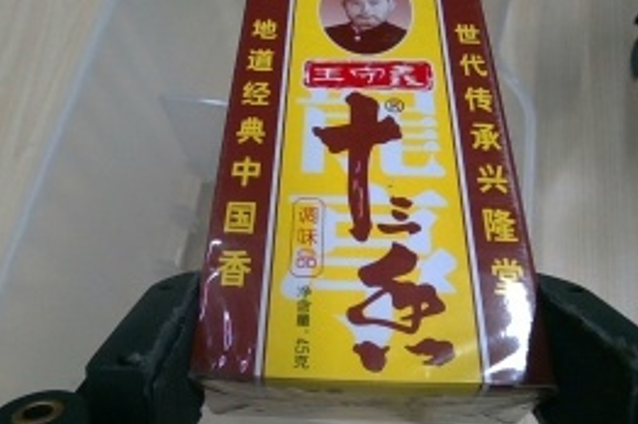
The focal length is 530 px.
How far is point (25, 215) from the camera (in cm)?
13.9
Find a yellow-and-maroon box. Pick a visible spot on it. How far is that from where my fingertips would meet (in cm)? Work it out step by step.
Where the fingertips would meet: pixel (364, 305), depth ≈ 11.2 cm
Yellow-and-maroon box: pixel (368, 320), depth ≈ 8.1 cm
Ahead = object depth − fingertip depth = 8.1 − 11.2 = -3.1 cm
Right of the fingertips ≈ -0.2 cm
Down from the fingertips ≈ 0.0 cm
Total distance = √(ahead² + right² + down²) = √((-3.1)² + (-0.2)² + 0.0²) = 3.1 cm
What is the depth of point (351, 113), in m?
0.10
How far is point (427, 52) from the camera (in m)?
0.11
